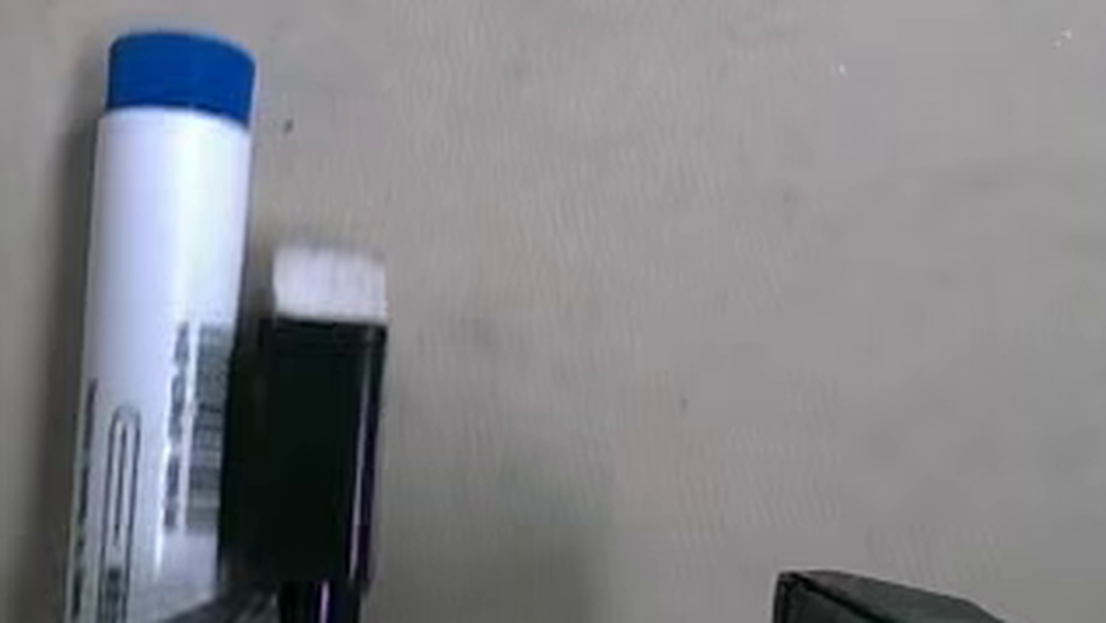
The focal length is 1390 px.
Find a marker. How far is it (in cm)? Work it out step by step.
Location: (183, 92)
Opposite edges: (80, 371), (227, 381)
Apparent size = sqrt((227 - 80)^2 + (381 - 371)^2) = 147 px
Physical size ≈ 1.3 cm
Depth = focal length * physical size / apparent size = 1390 * 1.3 / 147 = 12.3 cm
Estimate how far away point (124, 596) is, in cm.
11.8
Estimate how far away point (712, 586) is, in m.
0.13
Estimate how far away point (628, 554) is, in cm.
12.9
